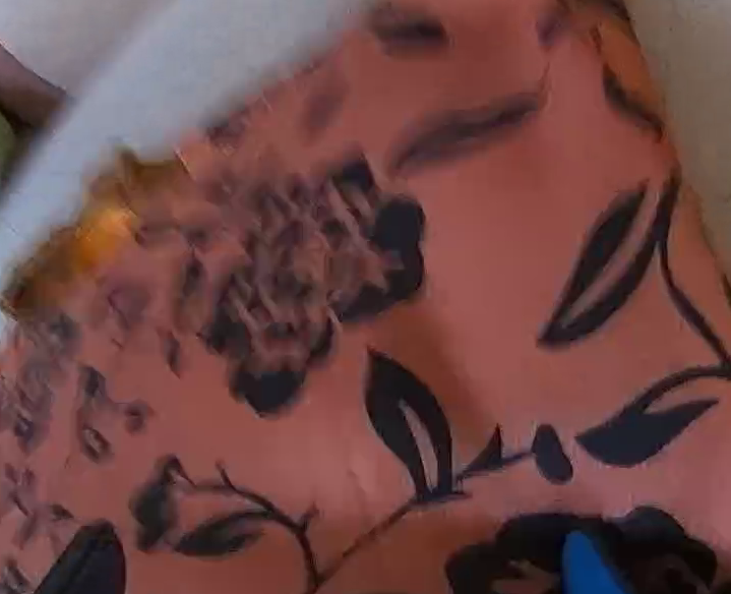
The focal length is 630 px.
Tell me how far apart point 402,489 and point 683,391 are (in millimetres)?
58

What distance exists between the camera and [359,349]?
14.0 centimetres

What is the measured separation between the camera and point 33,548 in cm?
19.8

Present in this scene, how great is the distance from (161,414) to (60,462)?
6.5cm

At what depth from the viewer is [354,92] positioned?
0.600 feet

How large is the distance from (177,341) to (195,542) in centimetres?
7.4

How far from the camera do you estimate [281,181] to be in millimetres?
194

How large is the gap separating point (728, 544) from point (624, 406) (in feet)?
0.096

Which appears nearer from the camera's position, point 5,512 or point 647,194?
point 647,194

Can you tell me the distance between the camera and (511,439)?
0.110 metres

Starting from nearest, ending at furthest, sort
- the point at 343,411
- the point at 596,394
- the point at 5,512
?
the point at 596,394
the point at 343,411
the point at 5,512

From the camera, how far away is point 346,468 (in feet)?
0.424

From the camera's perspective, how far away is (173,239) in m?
0.234

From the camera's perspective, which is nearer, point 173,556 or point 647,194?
point 647,194

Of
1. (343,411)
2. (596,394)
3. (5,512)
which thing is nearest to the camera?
(596,394)

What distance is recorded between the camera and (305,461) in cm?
13.8

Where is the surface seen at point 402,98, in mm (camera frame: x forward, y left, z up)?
(165, -10, 54)

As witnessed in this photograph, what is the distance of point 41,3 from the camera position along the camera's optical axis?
1.843ft

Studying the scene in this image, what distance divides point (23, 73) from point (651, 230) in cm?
70.5

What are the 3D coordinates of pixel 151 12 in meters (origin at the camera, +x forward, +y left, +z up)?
(0.561, 0.210, 0.290)

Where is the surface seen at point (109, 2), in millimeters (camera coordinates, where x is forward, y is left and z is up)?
(554, 256, 307)

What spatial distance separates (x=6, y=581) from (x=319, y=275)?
0.599 ft

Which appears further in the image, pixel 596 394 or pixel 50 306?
pixel 50 306
